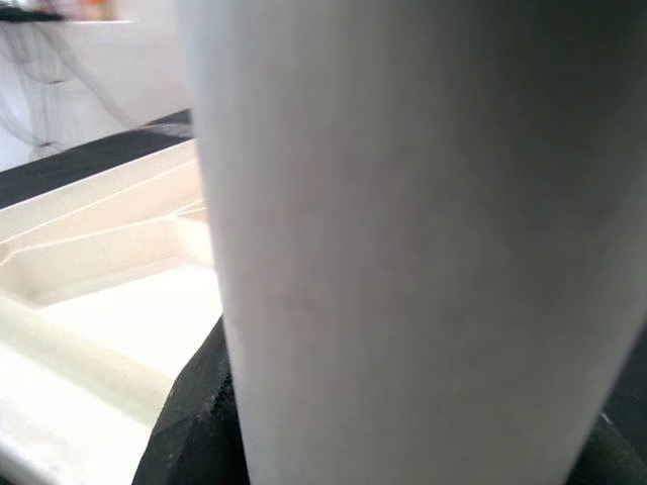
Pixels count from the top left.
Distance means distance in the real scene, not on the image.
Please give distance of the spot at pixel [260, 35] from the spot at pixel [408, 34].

About 0.6 inches

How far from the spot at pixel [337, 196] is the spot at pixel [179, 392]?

About 1.7 inches

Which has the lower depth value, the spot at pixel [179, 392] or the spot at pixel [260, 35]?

The spot at pixel [260, 35]

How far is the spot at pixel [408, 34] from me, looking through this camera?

About 1.6 inches

